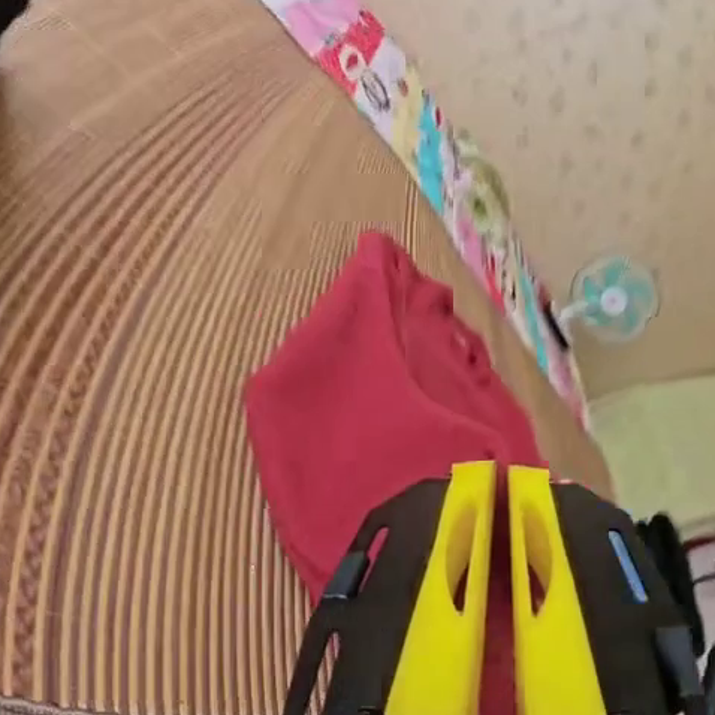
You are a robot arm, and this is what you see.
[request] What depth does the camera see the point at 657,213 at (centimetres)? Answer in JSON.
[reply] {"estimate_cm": 150.4}
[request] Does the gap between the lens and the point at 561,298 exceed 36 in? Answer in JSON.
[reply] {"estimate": true}
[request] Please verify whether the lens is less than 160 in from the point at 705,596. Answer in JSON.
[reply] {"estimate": true}
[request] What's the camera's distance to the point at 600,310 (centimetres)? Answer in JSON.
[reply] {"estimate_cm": 157.3}
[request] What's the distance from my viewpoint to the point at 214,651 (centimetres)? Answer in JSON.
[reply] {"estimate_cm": 19.2}
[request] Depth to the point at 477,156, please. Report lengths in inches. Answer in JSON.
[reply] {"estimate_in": 53.9}
